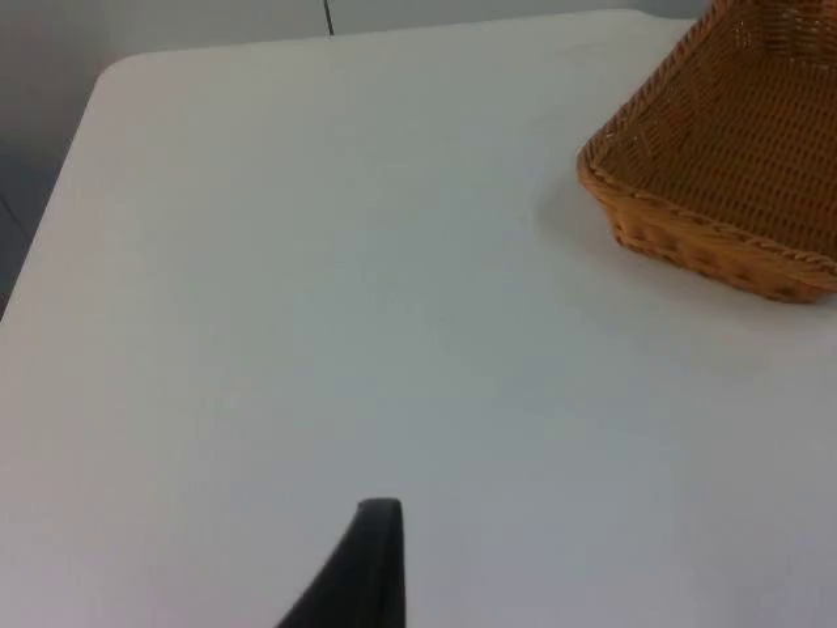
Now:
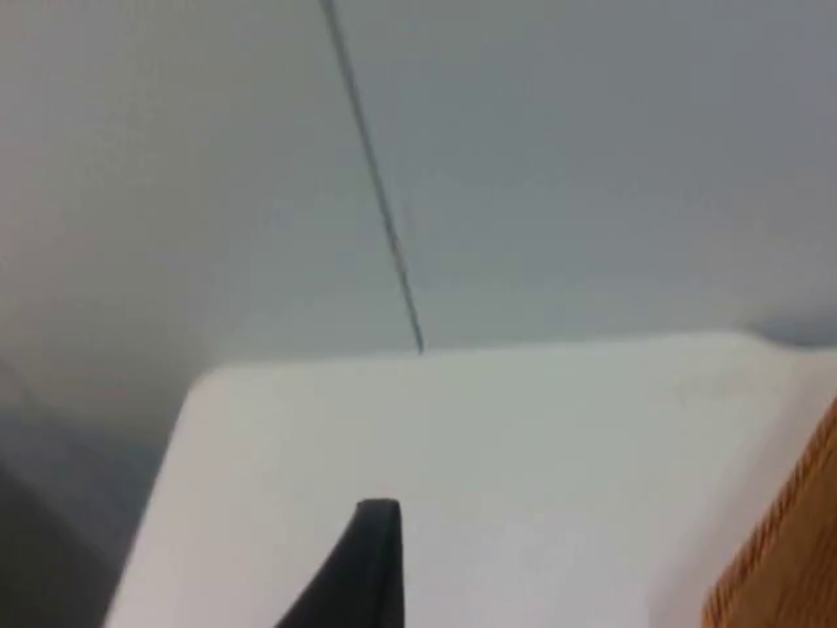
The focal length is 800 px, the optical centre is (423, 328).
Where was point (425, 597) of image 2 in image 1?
[335, 196]
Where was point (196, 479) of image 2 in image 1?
[110, 129]
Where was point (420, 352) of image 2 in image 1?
[330, 37]
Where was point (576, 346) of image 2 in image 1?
[479, 24]
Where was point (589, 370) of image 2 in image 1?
[490, 40]
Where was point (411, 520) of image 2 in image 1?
[322, 148]
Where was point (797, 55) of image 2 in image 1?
out of view
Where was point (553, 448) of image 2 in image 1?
[456, 94]
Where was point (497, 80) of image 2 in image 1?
out of view
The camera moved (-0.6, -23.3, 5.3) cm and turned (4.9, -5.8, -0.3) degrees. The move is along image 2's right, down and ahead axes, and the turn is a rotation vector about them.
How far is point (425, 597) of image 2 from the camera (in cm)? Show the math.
Match in image 1: (335, 196)
Lens distortion: small
Without the rotation = (335, 196) rotated by (-4.9, 5.8, 0.3) degrees = (417, 266)
Disparity in y = 266 − 597 = -331 px
Pixels from centre = 266 − 328 = -62 px
Depth = (focal length × move down − pixels from centre × move ahead) / disparity = (800 × (-23.3) − (-62) × 5.3) / (-331) = (-18640 − (-328.6)) / (-331) = -18311.4 / (-331) = 55.3 cm
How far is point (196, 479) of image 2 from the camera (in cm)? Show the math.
Match in image 1: (110, 129)
Lens distortion: small
Without the rotation = (110, 129) rotated by (-4.9, 5.8, 0.3) degrees = (205, 204)
Disparity in y = 204 − 479 = -275 px
Pixels from centre = 204 − 328 = -124 px
Depth = (focal length × move down − pixels from centre × move ahead) / disparity = (800 × (-23.3) − (-124) × 5.3) / (-275) = (-18640 − (-657.2)) / (-275) = -17982.8 / (-275) = 65.4 cm
